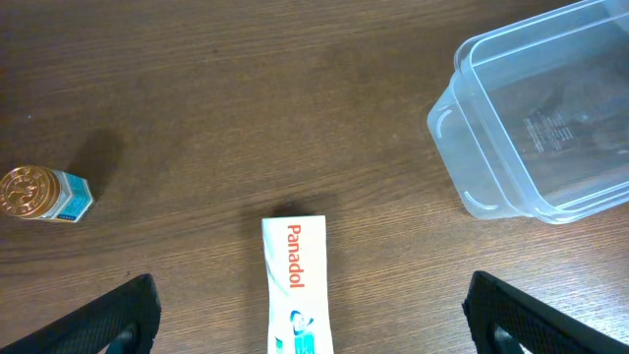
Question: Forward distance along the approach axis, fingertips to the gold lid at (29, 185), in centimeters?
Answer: 13.3 cm

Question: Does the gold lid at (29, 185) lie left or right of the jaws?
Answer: Left

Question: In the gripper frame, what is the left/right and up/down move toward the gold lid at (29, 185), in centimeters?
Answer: Left: 20.9 cm; down: 3.4 cm

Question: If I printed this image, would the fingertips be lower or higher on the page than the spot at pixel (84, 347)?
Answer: Higher

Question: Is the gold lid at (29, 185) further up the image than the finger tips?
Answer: Yes

